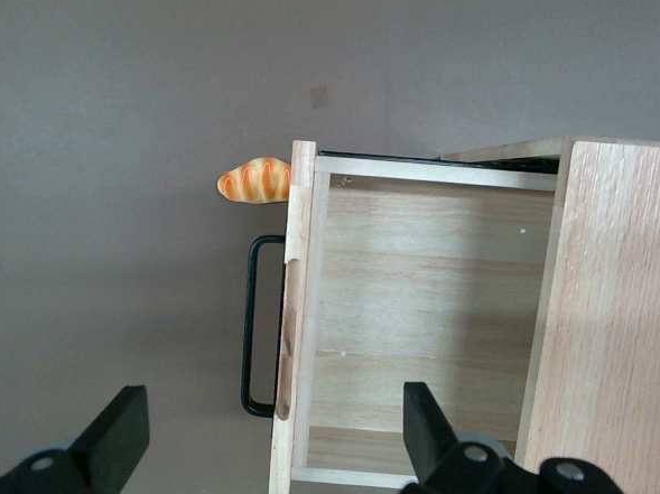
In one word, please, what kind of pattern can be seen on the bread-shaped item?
Stripes

Does the drawer at (425, 292) sit on the left-hand side of the gripper in this picture?
no

If we only count the gripper's forward direction, how far is the drawer at (425, 292) from the fingertips? Measure in metres. A rough figure will do. Just the number.
0.26

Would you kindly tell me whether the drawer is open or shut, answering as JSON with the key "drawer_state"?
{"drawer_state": "open"}

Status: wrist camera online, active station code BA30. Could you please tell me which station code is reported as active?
The active station code is BA30.

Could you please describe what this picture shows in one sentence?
A pale wooden drawer with a black handle is pulled out and empty, with a small bread-shaped item beside its front on a plain grey-brown surface and dark gripper fingers at the bottom edge.

